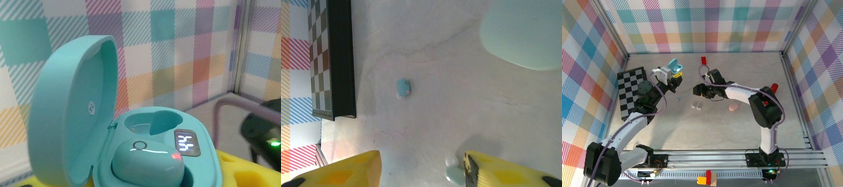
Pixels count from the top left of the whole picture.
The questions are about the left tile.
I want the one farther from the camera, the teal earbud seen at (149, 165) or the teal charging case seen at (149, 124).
Ranking the teal earbud seen at (149, 165) and the teal charging case seen at (149, 124) by depth, the farther comes out as the teal charging case.
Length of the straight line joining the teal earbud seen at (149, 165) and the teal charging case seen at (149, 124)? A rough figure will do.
Between the teal earbud seen at (149, 165) and the teal charging case seen at (149, 124), the distance is 4 cm.
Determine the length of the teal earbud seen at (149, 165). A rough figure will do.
The span of the teal earbud seen at (149, 165) along its longest direction is 2 cm.
